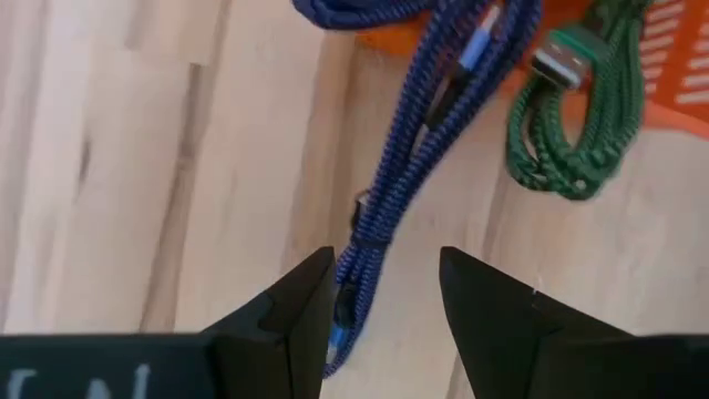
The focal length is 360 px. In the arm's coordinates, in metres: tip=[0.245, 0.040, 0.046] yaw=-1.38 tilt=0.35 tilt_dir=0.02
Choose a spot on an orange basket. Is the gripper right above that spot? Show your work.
Orange basket: at (676, 34)
Where the gripper would land: (385, 260)
Gap right in the picture ≈ 0.125 m
Gap up in the picture ≈ 0.089 m
Picture right, in the arm's axes = (cos(yaw), sin(yaw)) = (cos(-1.38), sin(-1.38)) = (0.190, -0.982)
Picture up, in the arm's axes = (-sin(yaw), cos(yaw)) = (0.982, 0.190)
Move = gap right × picture right + gap up × picture up = 0.125 × (0.190, -0.982) + 0.089 × (0.982, 0.190) = (0.111, -0.106) m
Target = tip + move = (0.245, 0.040) + (0.111, -0.106) = (0.356, -0.066) m
Distance to move = √(0.111² + (-0.106)²) = 0.153 m
Lined up (within 0.02 m)? 0.153 ≥ 0.02, so no
